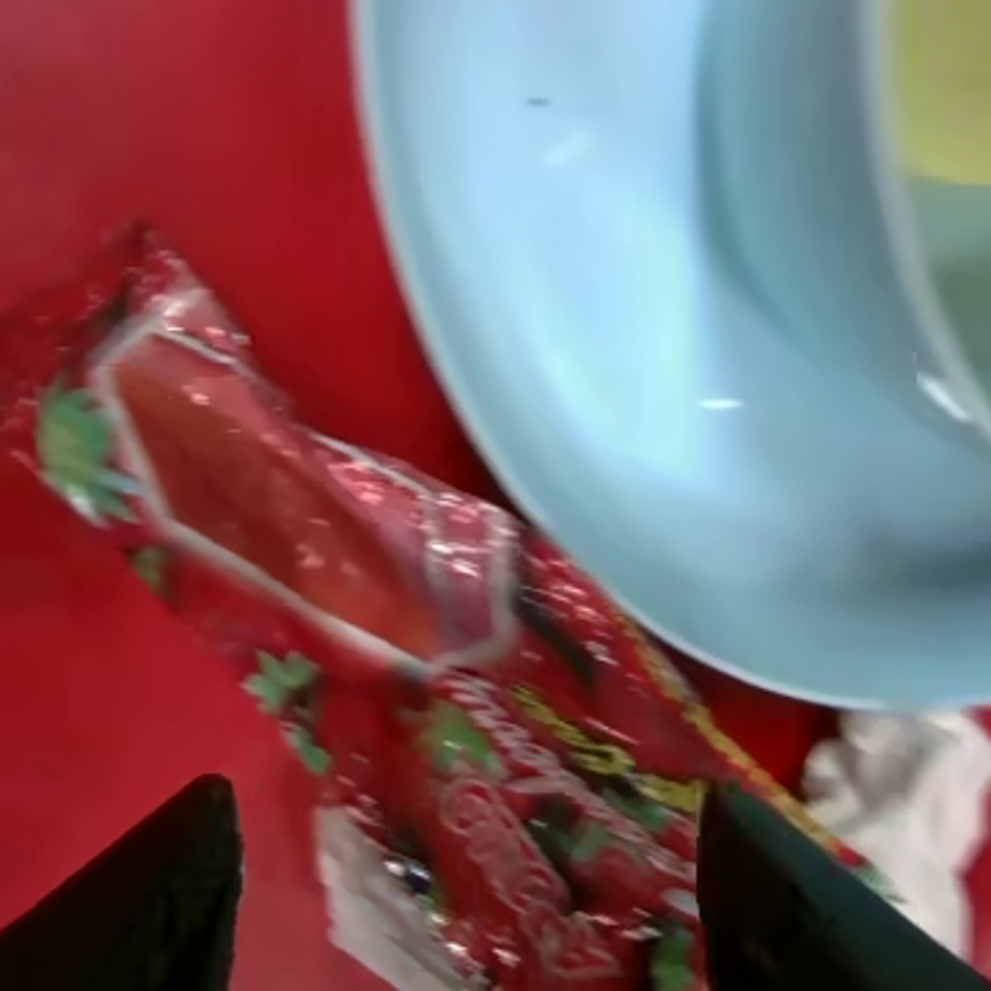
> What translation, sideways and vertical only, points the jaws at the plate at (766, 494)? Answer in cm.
right: 4.7 / up: 1.2
